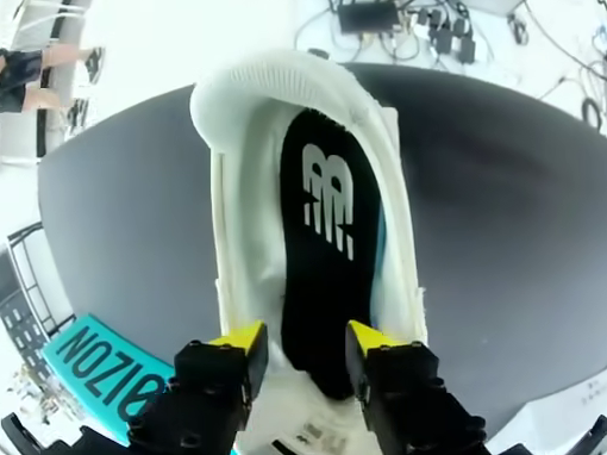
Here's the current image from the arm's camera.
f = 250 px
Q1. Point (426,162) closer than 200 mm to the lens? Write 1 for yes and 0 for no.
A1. 1

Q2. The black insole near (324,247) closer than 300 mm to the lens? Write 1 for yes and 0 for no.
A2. 1

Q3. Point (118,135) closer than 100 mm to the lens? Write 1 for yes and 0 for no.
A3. 0

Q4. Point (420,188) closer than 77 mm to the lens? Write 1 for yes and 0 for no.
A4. 0

